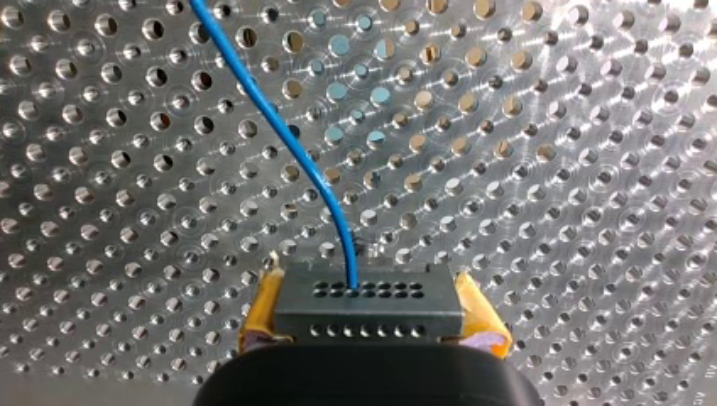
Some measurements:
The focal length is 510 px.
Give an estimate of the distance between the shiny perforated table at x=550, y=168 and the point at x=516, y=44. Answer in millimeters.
61 millimeters

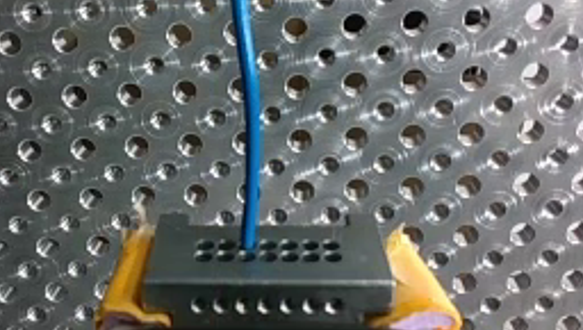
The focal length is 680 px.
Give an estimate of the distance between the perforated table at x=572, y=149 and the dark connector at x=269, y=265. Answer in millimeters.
164 millimeters

